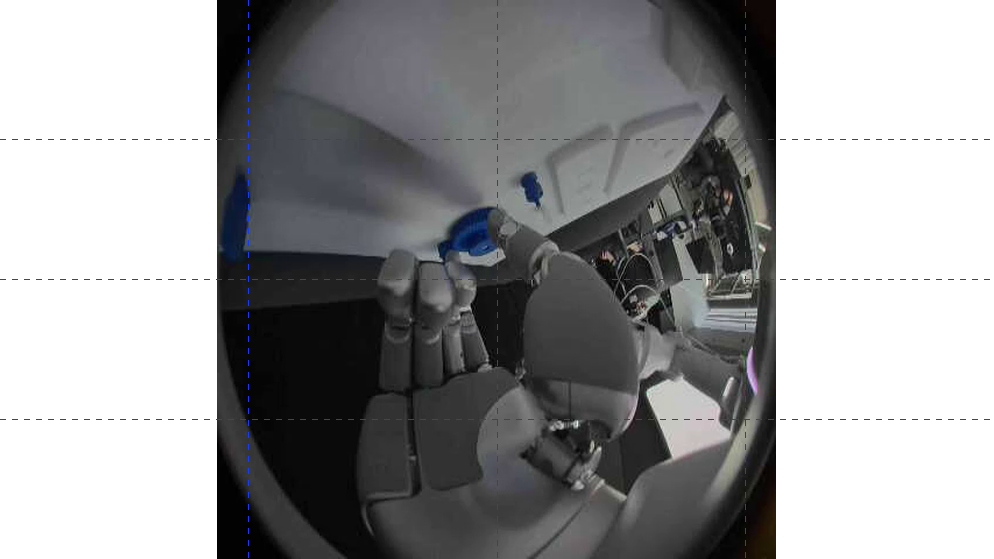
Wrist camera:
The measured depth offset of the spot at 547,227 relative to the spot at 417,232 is 4 inches.
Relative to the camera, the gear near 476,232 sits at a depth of 5 inches.
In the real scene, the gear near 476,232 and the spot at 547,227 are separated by 5 inches, point to point.
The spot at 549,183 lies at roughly 5 inches from the camera.
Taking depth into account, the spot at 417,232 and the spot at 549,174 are 5 inches apart.
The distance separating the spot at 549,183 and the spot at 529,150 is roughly 2 inches.
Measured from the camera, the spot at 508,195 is 5 inches away.
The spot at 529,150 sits 3 inches from the camera.
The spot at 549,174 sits 4 inches from the camera.
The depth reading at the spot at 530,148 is 3 inches.
